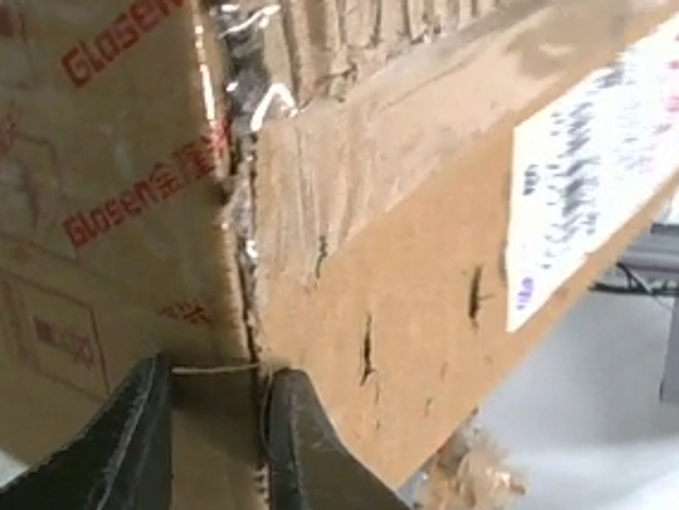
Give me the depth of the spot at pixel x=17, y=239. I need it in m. 0.169 metres
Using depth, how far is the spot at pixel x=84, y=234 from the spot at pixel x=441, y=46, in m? 0.072 metres
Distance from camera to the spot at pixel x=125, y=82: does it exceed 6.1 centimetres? Yes
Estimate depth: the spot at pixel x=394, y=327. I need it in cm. 18.0 centimetres
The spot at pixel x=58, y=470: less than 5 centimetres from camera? No
